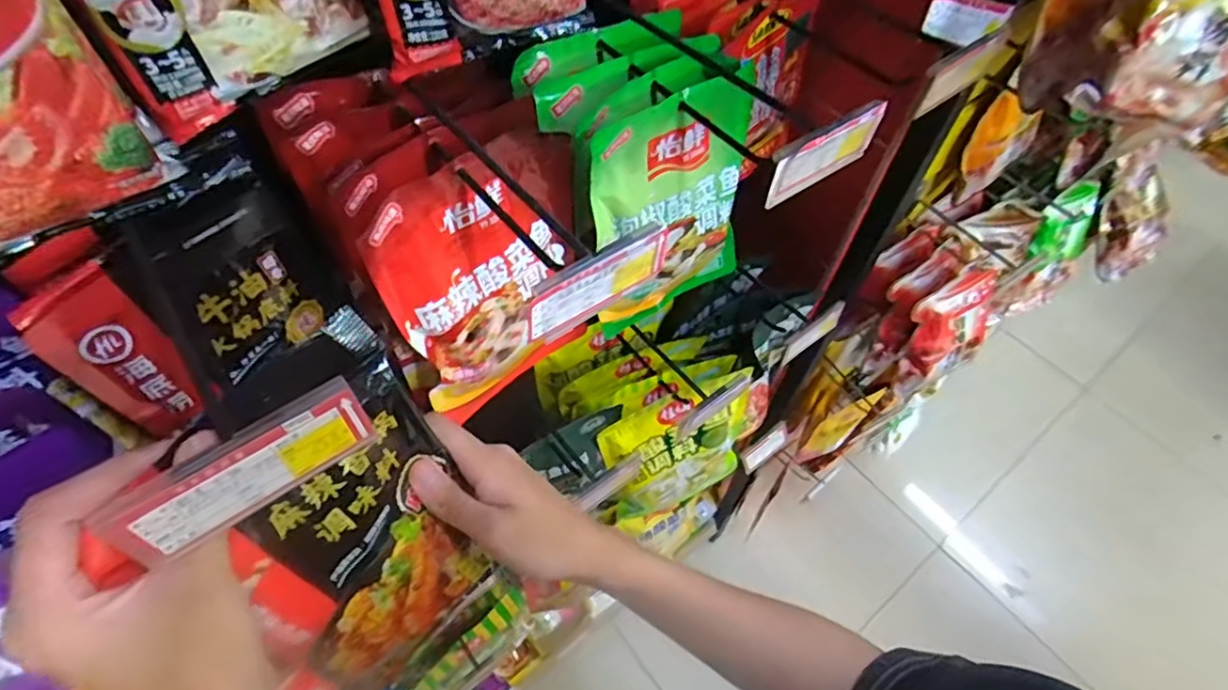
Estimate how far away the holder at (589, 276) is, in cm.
33.6
